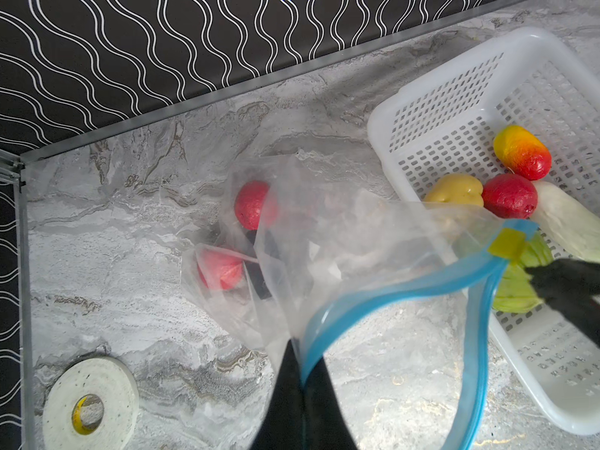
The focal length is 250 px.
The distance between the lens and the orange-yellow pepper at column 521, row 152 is 32.3 cm.
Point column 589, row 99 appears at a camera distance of 27.8 cm.
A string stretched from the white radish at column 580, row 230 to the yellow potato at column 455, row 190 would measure 15.2 cm.
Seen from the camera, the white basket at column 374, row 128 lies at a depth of 28.1 cm.
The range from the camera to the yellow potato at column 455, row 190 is 30.8 cm.
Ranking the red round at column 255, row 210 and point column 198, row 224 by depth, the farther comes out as point column 198, row 224.
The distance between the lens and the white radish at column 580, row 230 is 29.6 cm.
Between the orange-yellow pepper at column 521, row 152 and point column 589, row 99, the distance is 7.8 cm.
